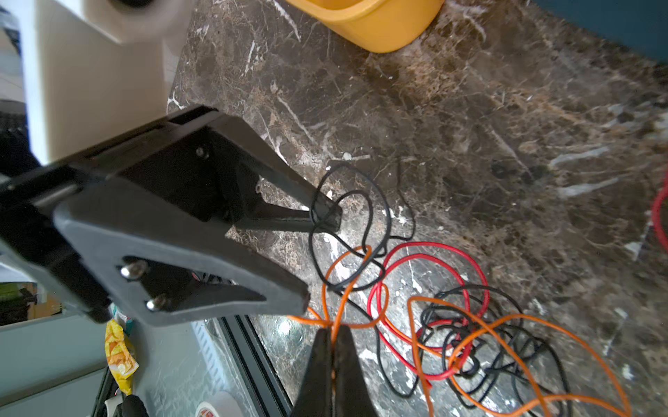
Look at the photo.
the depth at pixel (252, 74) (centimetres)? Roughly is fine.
31
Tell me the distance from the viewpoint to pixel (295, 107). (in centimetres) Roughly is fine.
26
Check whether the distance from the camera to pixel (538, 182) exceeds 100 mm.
yes
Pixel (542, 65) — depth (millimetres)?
138
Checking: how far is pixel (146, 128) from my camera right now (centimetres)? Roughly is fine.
11
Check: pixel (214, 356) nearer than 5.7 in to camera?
no
